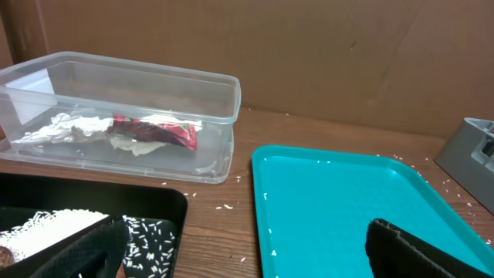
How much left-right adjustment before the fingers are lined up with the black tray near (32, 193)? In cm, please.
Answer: Probably 23.2 centimetres to the left.
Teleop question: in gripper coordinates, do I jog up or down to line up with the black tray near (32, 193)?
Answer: Move down.
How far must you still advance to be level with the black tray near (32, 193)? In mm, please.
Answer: Close to 143 millimetres.
